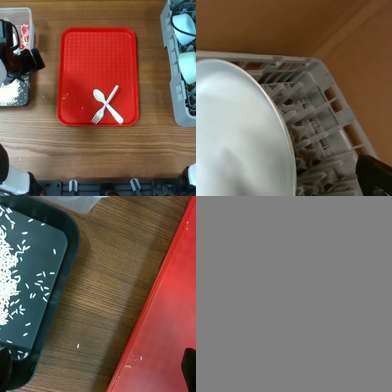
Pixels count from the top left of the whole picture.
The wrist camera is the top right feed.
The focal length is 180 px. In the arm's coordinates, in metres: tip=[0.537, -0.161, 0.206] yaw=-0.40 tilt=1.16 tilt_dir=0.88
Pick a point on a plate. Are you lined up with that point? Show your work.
Plate: pixel (223, 136)
Where the gripper would land, going straight down: (210, 190)
Offset right in the image: about -0.008 m, after correcting for the viewing angle (in raw pixels, the point is right of the landing spot)
Offset up in the image: about 0.042 m
Image right, in the arm's axes = (cos(yaw), sin(yaw)) = (cos(-0.40), sin(-0.40)) = (0.921, -0.389)
Image up, in the arm's axes = (-sin(yaw), cos(yaw)) = (0.389, 0.921)
Move = offset right * image right + offset up * image up = -0.008 * (0.921, -0.389) + 0.042 * (0.389, 0.921) = (0.009, 0.042) m
Goal = tip + move = (0.537, -0.161) + (0.009, 0.042) = (0.546, -0.119) m
Distance to move = sqrt(0.009^2 + 0.042^2) = 0.043 m
Lined up (within 0.02 m)? 0.043 >= 0.02, so no
